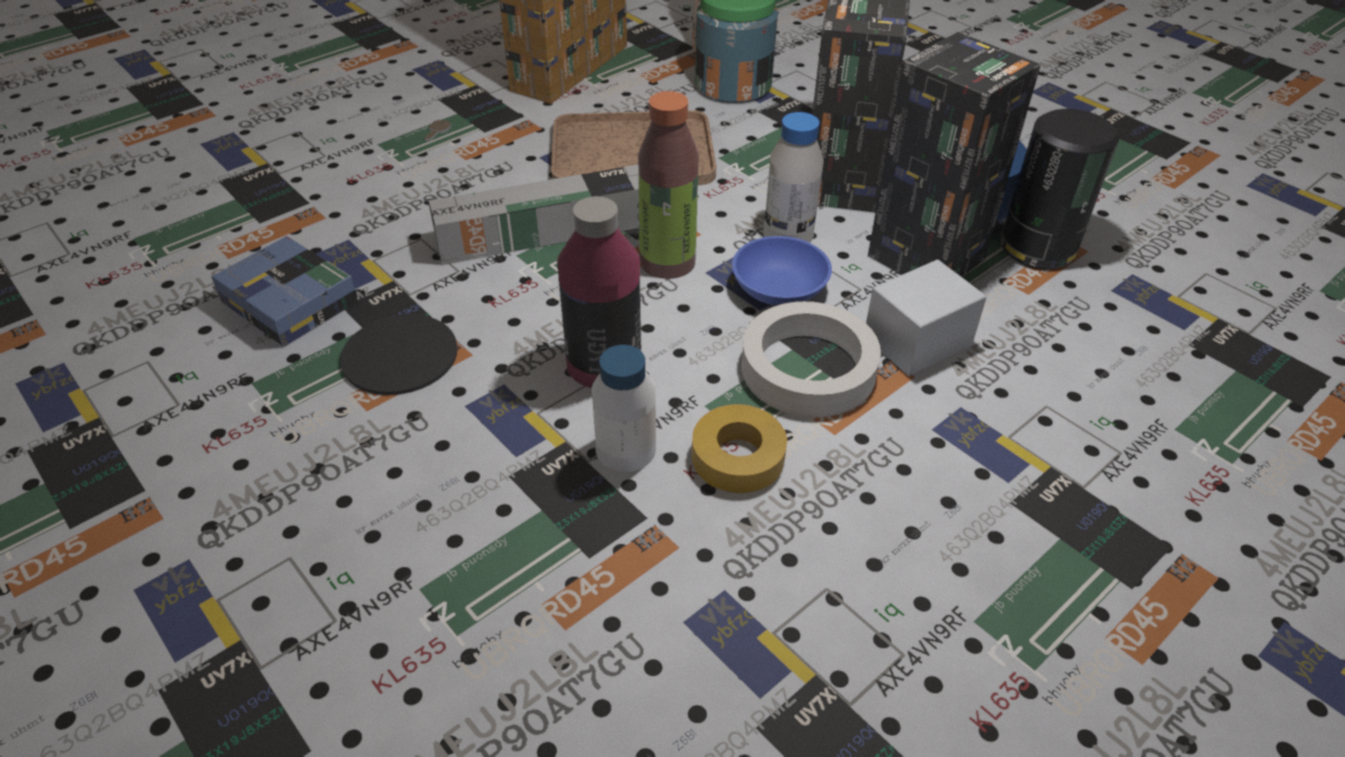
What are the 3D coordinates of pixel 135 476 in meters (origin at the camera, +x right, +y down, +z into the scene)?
(-0.372, 0.068, 0.679)

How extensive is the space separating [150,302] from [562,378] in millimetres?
359

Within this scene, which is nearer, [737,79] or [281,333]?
[281,333]

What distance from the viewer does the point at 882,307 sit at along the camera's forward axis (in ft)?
2.463

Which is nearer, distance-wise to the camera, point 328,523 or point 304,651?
point 304,651

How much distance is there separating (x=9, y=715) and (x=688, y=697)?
38.4cm

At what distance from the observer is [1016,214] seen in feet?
2.740

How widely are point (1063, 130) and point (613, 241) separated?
38.5 centimetres

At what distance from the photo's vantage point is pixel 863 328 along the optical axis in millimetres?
759

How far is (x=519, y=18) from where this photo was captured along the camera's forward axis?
99.9cm

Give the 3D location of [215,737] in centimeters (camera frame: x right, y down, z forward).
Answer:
(-25.4, 20.0, 54.5)

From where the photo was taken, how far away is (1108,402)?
0.737m

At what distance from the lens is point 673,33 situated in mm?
1175

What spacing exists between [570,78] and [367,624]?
671mm

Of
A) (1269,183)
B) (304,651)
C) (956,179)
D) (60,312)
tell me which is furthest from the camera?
(1269,183)

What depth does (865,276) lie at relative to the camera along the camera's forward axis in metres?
0.843

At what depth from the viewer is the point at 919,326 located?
72.0 cm

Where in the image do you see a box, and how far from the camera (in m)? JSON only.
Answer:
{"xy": [526, 213], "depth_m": 0.842}
